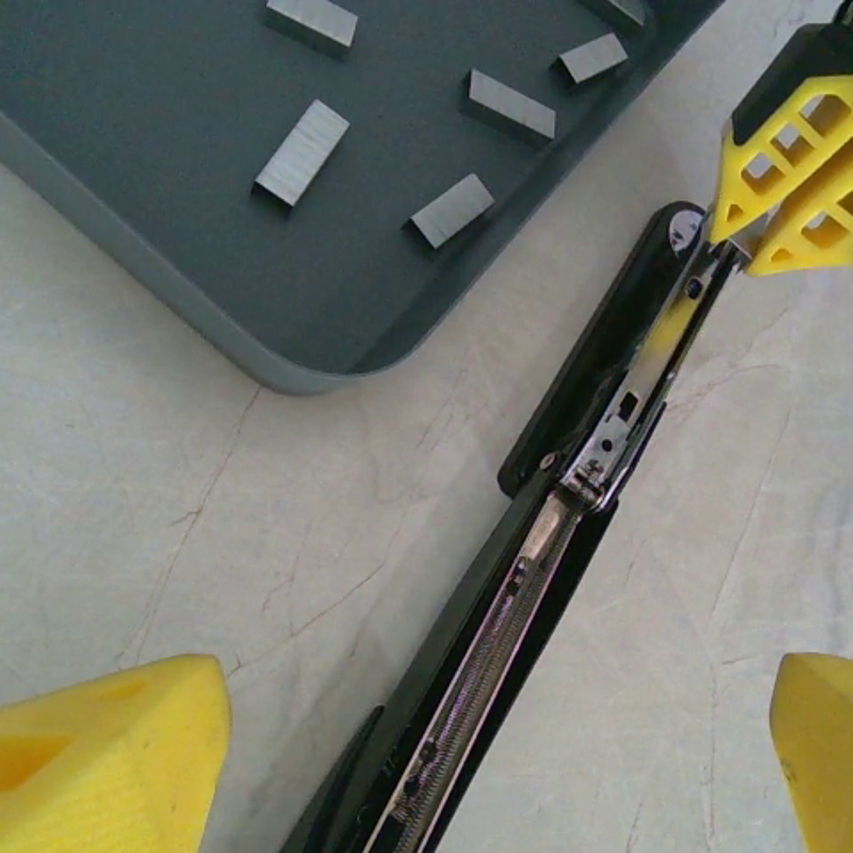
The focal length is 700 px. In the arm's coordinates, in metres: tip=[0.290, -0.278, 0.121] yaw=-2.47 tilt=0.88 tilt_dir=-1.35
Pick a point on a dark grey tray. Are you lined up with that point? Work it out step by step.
Dark grey tray: pixel (139, 111)
Going straight down, the gripper lands at: (311, 673)
Offset right in the picture ≈ -0.061 m
Offset up in the picture ≈ 0.145 m
Picture right, in the arm's axes = (cos(yaw), sin(yaw)) = (cos(-2.47), sin(-2.47)) = (-0.783, -0.622)
Picture up, in the arm's axes = (-sin(yaw), cos(yaw)) = (0.622, -0.783)
Move = offset right × picture right + offset up × picture up = -0.061 × (-0.783, -0.622) + 0.145 × (0.622, -0.783) = (0.138, -0.076) m
Goal = tip + move = (0.290, -0.278) + (0.138, -0.076) = (0.428, -0.354) m
Distance to move = √(0.138² + (-0.076)²) = 0.158 m
Lined up (within 0.02 m)? 0.158 ≥ 0.02, so no
